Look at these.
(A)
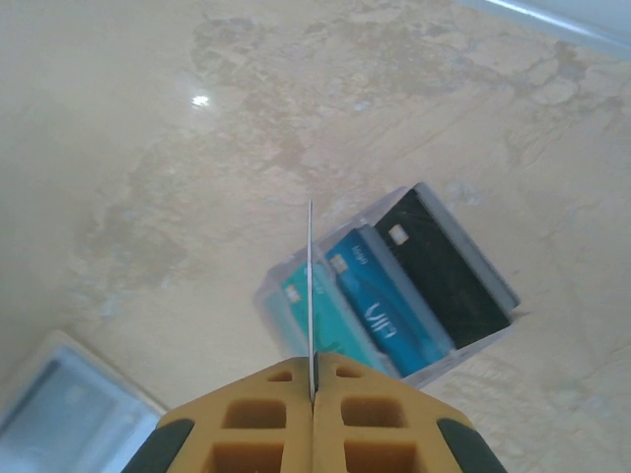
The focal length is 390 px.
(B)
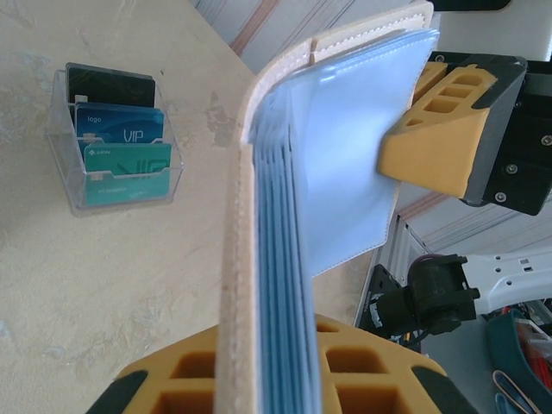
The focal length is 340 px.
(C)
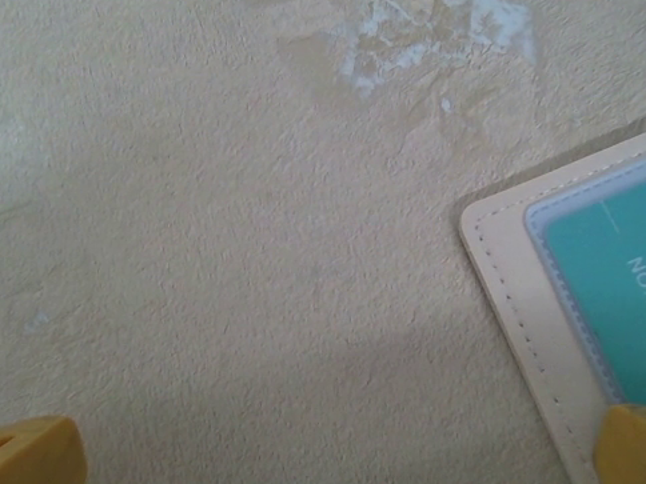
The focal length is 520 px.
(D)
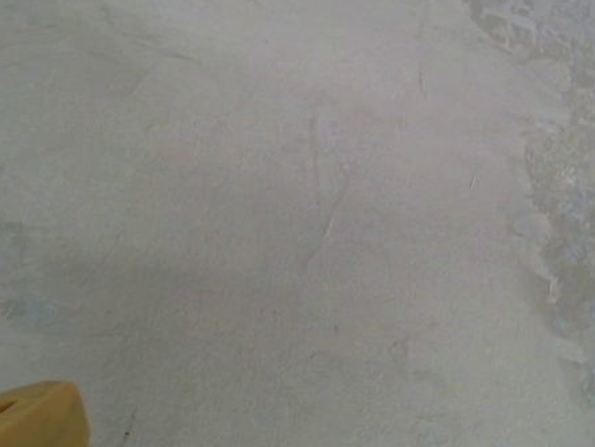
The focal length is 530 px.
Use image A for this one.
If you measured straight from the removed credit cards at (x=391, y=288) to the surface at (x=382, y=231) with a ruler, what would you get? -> 35 mm.
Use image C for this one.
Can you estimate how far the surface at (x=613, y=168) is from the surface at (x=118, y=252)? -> 103 mm.
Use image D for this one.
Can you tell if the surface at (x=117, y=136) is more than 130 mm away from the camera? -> Yep.
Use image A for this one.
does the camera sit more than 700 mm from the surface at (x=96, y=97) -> Nope.
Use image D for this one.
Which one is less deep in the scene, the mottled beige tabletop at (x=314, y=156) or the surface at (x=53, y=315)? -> The surface at (x=53, y=315).
